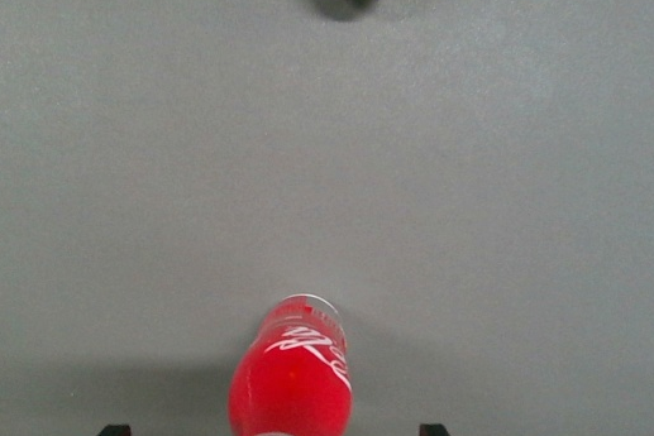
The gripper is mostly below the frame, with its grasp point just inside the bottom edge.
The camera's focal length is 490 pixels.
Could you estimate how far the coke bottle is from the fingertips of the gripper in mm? 22mm
